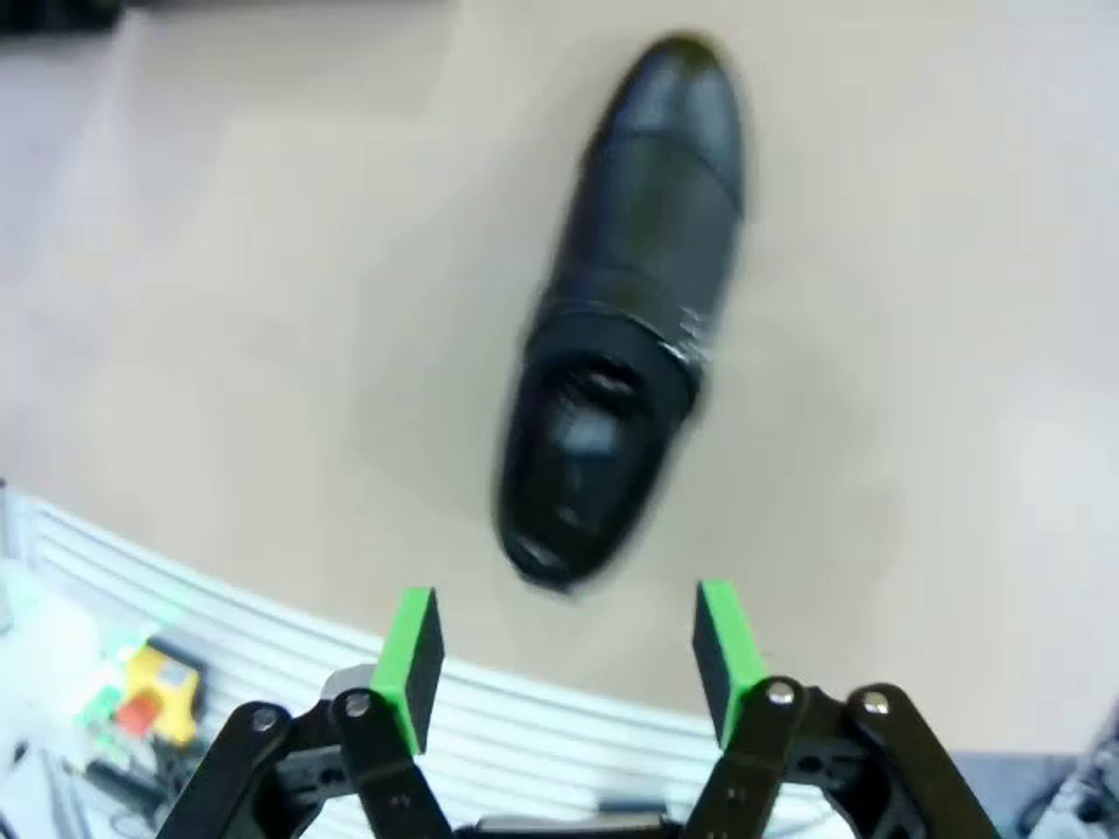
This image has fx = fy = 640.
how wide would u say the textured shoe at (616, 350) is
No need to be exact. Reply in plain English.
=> Somewhere near 7 cm.
